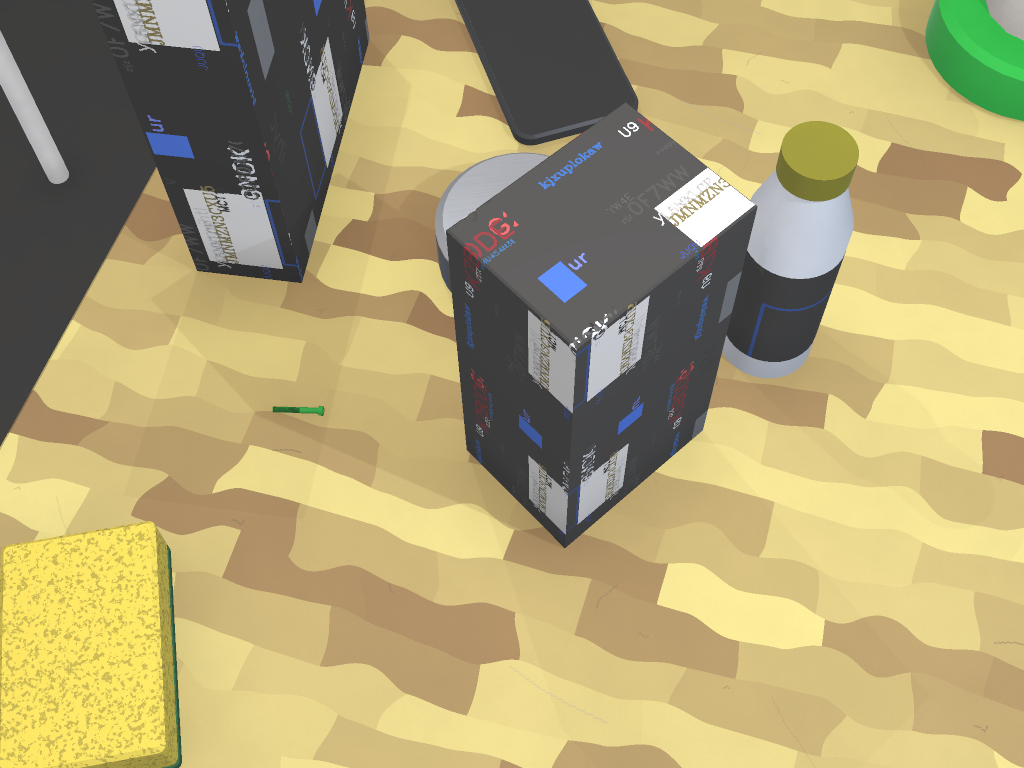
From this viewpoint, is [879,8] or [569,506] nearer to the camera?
[569,506]

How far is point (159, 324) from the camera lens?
62.7cm

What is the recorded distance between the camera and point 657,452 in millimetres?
566

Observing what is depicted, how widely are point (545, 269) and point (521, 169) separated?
0.668 feet

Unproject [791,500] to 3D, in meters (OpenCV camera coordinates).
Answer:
(0.125, 0.052, 0.576)

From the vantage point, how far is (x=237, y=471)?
0.59 meters

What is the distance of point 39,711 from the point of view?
50.2cm

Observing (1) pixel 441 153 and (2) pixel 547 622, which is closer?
(2) pixel 547 622

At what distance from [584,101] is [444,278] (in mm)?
135

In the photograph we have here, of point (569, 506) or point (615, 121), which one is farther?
point (569, 506)

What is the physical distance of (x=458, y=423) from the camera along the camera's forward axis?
59.8cm

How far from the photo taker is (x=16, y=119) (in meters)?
1.79

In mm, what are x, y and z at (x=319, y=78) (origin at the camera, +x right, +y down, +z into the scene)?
(-94, -149, 624)

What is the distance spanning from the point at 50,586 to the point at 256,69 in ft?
0.75

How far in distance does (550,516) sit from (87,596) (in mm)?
195

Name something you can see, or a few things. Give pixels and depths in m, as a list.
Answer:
- bottle (793, 251): 0.523 m
- sponge (89, 652): 0.513 m

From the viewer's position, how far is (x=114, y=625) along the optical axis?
0.52 meters

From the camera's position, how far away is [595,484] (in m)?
0.53
